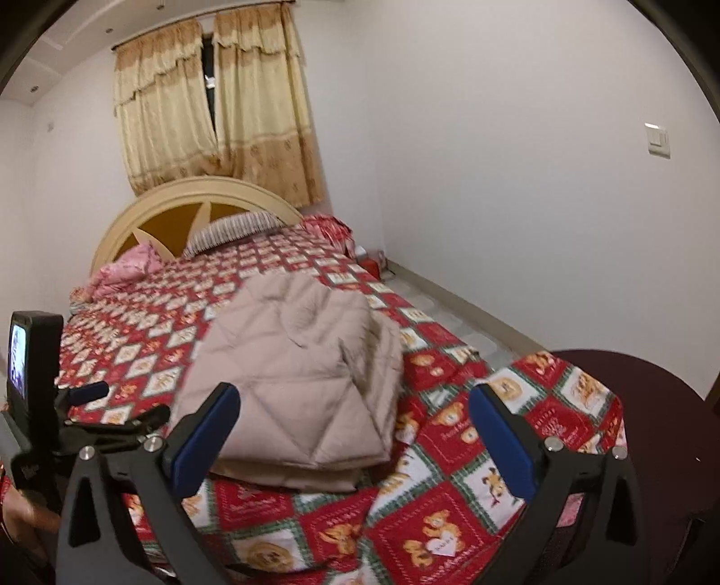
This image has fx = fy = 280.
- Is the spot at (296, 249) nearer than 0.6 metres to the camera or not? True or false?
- false
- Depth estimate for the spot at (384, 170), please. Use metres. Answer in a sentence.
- The spot at (384, 170) appears at a camera distance of 1.818 metres.
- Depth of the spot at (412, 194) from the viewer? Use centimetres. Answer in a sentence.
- The camera sees the spot at (412, 194) at a depth of 163.4 centimetres.
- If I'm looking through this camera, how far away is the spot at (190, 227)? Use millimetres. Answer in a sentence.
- The spot at (190, 227) lies at roughly 1623 millimetres from the camera.
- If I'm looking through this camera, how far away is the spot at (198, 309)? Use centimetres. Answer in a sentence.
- The estimated depth of the spot at (198, 309) from the camera is 71.8 centimetres.
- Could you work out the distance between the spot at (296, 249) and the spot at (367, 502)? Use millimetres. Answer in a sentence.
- In the real scene, the spot at (296, 249) and the spot at (367, 502) are separated by 1075 millimetres, point to point.
